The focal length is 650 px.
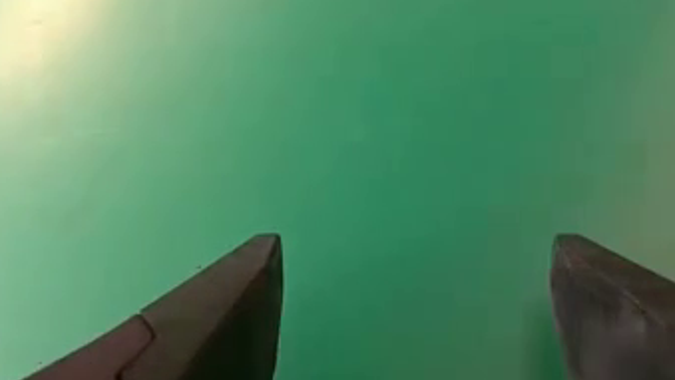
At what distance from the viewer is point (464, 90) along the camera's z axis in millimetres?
147

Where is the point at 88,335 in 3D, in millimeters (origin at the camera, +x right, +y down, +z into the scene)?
(-50, 29, 135)

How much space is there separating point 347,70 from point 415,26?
0.82 inches

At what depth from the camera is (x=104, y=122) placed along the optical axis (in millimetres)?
161

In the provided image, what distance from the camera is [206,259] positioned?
0.138 m

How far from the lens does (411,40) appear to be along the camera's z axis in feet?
0.515

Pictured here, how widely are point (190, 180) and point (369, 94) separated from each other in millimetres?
46

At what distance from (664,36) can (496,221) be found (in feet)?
0.204

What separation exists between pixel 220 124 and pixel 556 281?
0.086 metres

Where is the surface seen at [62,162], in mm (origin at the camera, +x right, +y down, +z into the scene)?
(-66, -7, 157)

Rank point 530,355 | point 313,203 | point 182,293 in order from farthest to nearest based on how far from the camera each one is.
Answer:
1. point 313,203
2. point 530,355
3. point 182,293

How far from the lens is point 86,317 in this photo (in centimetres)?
13.7

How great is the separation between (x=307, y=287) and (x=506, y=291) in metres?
0.039

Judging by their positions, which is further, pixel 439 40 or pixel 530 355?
pixel 439 40

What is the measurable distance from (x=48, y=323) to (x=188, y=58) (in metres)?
0.071

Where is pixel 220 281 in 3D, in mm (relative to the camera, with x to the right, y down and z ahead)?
(-15, 12, 86)

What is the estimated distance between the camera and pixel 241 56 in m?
0.164

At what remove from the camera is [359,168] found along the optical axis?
0.467ft

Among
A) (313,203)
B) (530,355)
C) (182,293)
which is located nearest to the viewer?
(182,293)

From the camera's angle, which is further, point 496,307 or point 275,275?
point 496,307

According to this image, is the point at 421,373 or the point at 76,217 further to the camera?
the point at 76,217

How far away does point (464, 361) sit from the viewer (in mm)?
119

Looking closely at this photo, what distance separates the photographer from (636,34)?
146 millimetres
